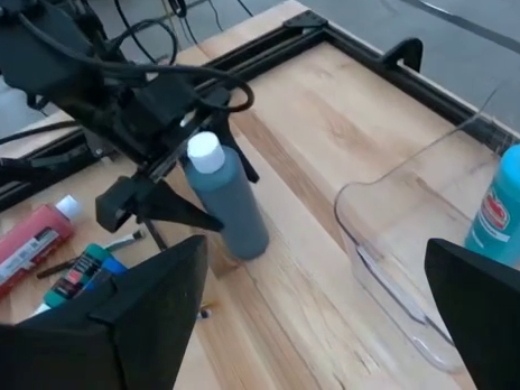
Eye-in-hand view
gripper opening for the grey bottle (m): 0.045
